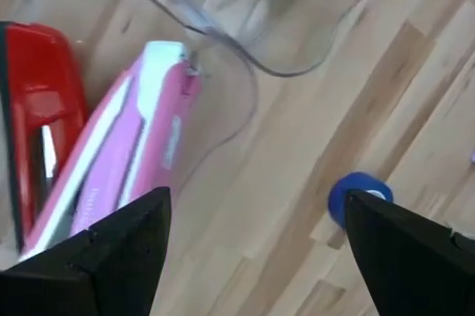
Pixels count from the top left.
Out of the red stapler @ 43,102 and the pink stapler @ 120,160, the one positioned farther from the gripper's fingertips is the red stapler.
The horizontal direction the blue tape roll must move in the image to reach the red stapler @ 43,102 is left.
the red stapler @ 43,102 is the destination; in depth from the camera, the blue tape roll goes closer
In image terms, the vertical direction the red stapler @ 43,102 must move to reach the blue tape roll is down.
